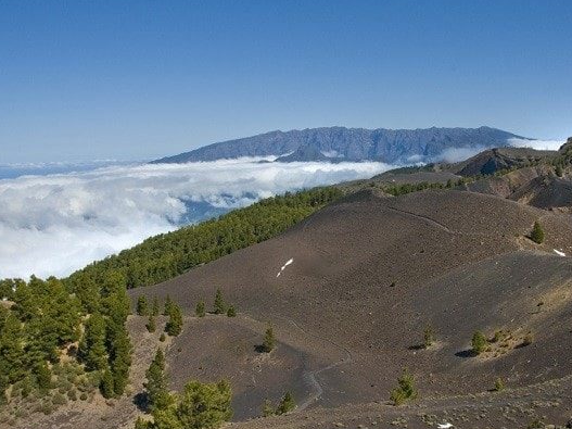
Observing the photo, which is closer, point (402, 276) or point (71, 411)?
point (71, 411)

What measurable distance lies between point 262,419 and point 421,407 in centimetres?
903

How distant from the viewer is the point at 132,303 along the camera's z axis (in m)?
78.0

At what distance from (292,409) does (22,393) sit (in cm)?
2211

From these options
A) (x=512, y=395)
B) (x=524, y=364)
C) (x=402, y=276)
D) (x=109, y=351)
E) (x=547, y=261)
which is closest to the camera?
(x=512, y=395)

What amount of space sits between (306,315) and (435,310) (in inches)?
653

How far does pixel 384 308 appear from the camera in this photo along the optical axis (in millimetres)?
71387

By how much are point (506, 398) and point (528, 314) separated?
86.0 feet

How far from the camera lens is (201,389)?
34112mm

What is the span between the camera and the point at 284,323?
7162 cm

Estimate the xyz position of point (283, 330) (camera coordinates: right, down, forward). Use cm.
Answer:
(-19, 1325, 6775)

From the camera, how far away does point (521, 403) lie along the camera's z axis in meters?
28.3

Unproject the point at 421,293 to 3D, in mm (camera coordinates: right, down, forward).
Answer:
(16642, 9729, 71773)

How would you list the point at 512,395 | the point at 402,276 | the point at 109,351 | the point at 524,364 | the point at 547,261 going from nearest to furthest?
the point at 512,395, the point at 524,364, the point at 109,351, the point at 547,261, the point at 402,276

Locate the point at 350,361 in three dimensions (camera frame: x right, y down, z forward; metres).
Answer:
(6.31, 14.38, 57.88)

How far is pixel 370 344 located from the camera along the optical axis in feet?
206

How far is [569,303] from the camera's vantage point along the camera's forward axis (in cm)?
5232

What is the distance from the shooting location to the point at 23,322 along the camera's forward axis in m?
55.5

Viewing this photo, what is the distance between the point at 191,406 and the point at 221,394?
2089 millimetres

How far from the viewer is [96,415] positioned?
47956 millimetres

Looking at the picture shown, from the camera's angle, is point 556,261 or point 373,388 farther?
point 556,261

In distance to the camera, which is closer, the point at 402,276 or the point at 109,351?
the point at 109,351

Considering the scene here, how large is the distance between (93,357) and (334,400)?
21.2 m
